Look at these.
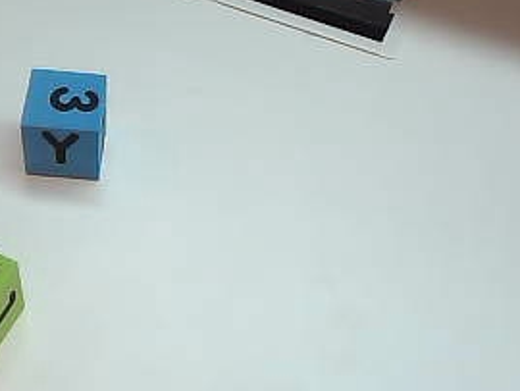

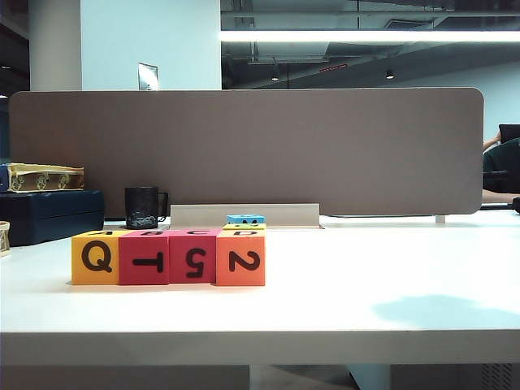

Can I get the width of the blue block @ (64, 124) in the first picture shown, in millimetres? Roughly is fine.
About 53 millimeters.
